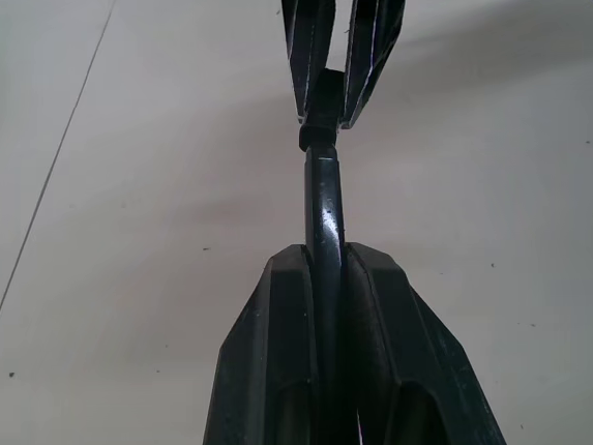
Is pixel (x=153, y=216) further back in the scene than the marker at (x=326, y=217)? Return a boolean. True
Is pixel (x=264, y=272) nearer to the camera than pixel (x=64, y=91), or the other way round? Pixel (x=264, y=272).
Relative to the camera, is pixel (x=1, y=329) nearer than pixel (x=361, y=376)? Return a boolean. False
Which is closer to where the photo was taken from, pixel (x=42, y=272) or pixel (x=331, y=411)? Pixel (x=331, y=411).
I need the actual distance from pixel (x=264, y=272) to pixel (x=331, y=411), not the on-screen one. (in millimeters) 28 millimetres.
The marker at (x=326, y=217) to pixel (x=42, y=272), how far? (in millimeters) 198 millimetres.
